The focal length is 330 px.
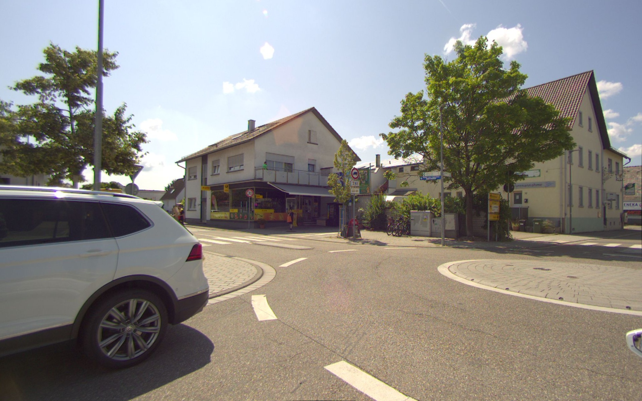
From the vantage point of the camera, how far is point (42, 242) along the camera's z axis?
282 centimetres

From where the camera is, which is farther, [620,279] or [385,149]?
[385,149]

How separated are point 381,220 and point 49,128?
2010 centimetres

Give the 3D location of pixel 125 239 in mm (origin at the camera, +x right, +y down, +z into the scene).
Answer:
(-1969, 344, 3271)

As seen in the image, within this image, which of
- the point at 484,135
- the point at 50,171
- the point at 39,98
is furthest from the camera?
the point at 484,135

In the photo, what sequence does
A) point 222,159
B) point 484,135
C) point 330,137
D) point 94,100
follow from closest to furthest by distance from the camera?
1. point 94,100
2. point 484,135
3. point 222,159
4. point 330,137

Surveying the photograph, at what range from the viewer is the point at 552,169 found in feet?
87.5

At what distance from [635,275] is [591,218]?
30.8 m

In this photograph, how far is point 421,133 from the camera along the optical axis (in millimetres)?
20777

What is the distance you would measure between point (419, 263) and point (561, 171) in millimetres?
25213

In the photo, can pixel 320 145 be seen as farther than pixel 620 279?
Yes

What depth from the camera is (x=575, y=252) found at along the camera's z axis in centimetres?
1184

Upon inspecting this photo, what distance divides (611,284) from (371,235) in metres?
12.8

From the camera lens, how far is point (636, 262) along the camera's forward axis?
31.9ft

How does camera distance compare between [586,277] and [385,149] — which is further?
[385,149]

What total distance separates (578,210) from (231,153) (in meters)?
30.9

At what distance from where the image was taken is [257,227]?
80.6 feet

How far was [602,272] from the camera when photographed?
727 centimetres

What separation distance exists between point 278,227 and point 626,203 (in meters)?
57.8

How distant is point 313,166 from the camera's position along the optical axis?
100ft

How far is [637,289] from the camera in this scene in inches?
228

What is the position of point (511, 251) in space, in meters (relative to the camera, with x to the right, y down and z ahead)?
(6.99, 1.72, 12.25)

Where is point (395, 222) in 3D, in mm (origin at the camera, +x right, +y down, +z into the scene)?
(4496, 1156, 20647)
